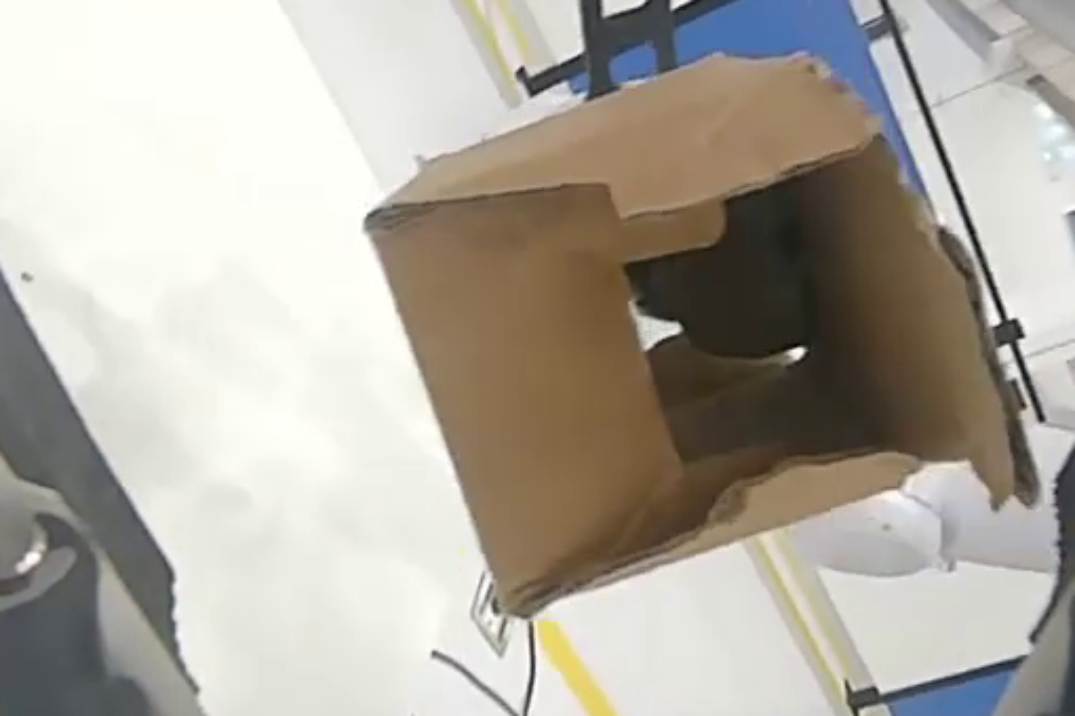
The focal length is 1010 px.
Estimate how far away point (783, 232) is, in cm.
22.7
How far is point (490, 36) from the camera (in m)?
3.091
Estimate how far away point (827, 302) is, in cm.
21.4
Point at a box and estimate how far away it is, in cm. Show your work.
Pixel: (528, 403)
Edge pixels: (437, 417), (949, 246)
Span in the image = sqrt((949 - 437)^2 + (417 - 246)^2) = 540 px
Actual span: about 9.1 cm
Distance from the camera = focal length * actual span / span in the image = 1010 * 9.1 / 540 = 17.0 cm
